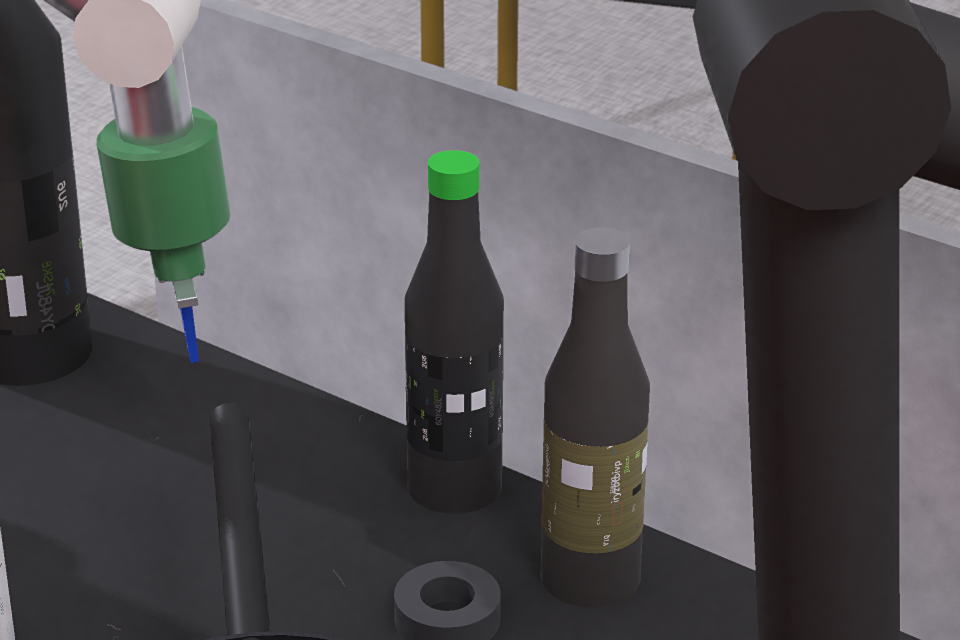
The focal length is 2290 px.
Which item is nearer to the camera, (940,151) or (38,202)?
(940,151)

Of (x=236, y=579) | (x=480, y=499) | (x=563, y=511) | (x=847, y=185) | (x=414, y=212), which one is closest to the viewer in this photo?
(x=847, y=185)

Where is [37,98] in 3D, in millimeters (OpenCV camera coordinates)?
(-281, -141, 1452)

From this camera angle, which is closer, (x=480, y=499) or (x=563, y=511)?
(x=563, y=511)

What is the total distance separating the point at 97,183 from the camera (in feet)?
10.335

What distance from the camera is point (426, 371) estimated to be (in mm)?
1377

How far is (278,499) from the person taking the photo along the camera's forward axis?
56.64 inches

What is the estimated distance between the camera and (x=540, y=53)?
351.4 centimetres

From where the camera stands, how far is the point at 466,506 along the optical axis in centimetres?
142.5

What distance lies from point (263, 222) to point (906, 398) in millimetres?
559

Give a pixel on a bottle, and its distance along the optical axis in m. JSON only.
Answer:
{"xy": [595, 436], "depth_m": 1.284}

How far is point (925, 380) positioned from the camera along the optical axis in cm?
148.9

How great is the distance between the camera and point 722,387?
1596mm

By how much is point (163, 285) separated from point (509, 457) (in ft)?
1.169

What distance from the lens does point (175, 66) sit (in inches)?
51.57

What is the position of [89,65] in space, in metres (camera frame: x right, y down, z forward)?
(-0.220, -0.144, 1.291)

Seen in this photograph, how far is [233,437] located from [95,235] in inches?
71.82

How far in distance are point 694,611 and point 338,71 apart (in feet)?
1.783
